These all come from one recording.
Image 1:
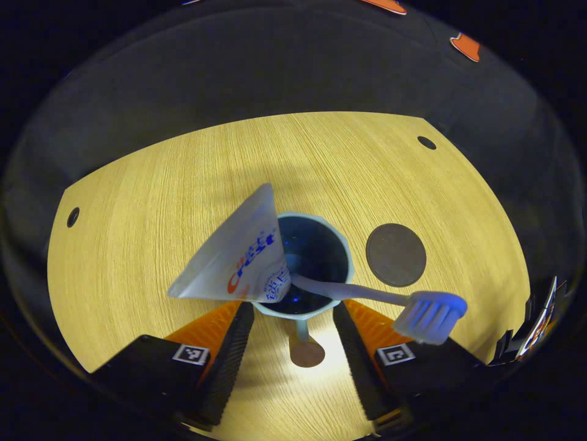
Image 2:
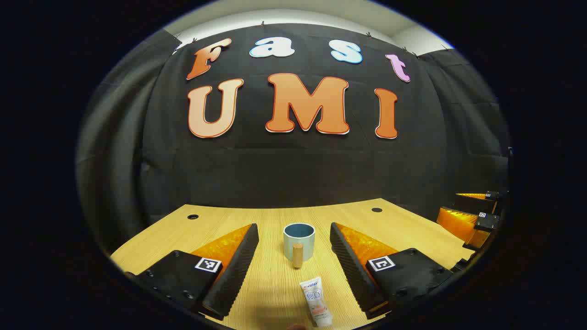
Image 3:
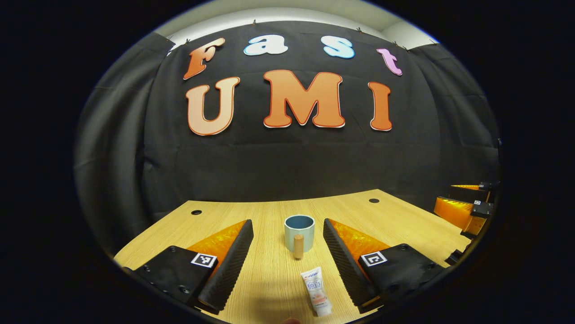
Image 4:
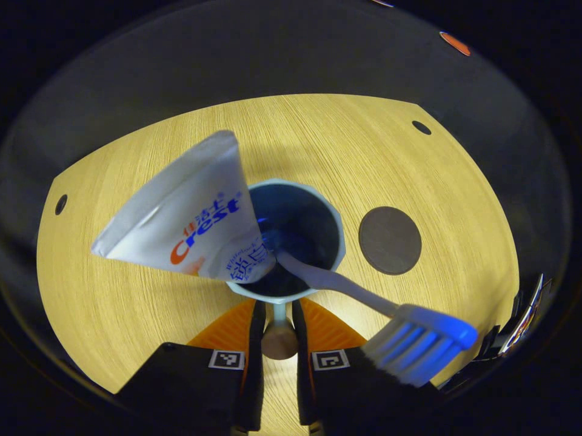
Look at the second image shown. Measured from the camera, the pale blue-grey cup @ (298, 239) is 28.4cm away.
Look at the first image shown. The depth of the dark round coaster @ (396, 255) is 25.0cm.
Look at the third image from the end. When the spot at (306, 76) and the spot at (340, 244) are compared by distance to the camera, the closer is the spot at (340, 244).
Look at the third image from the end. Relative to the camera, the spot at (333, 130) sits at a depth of 61.3cm.
